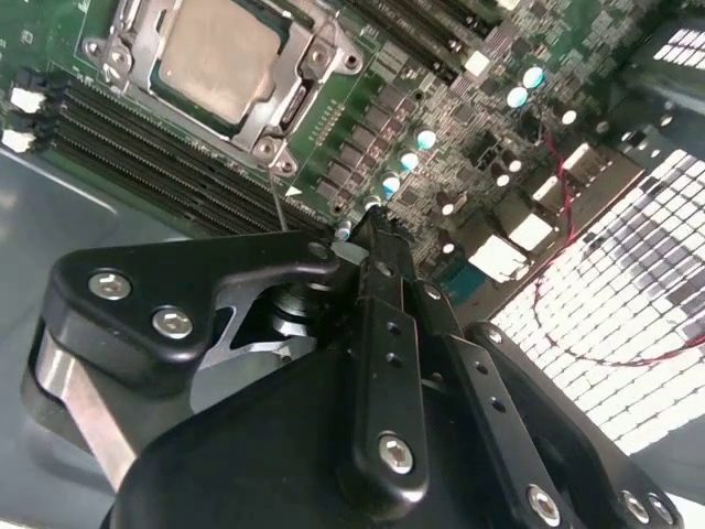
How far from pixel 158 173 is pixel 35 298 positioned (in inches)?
3.12

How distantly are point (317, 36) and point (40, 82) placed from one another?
4.55 inches

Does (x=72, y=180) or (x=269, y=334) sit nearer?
(x=269, y=334)

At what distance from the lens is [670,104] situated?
16.3 cm

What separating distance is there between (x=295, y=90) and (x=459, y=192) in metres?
0.09

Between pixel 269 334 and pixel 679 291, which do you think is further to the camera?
pixel 679 291

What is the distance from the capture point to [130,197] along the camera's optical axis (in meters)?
0.22

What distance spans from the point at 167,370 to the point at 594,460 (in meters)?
0.08

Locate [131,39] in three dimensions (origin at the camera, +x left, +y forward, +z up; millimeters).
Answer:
(89, 176, 91)

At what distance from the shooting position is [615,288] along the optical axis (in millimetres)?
157

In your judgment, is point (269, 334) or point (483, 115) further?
point (483, 115)

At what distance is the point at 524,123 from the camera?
0.635 feet

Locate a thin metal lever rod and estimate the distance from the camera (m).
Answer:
[275,200], 0.216 m

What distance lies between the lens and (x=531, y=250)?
198 mm

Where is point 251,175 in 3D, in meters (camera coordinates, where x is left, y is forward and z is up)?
(0.048, 0.213, 0.042)

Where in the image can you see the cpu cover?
[285,114]

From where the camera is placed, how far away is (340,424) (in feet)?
0.23

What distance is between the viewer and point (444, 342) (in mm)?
98

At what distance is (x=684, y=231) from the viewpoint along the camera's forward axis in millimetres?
144
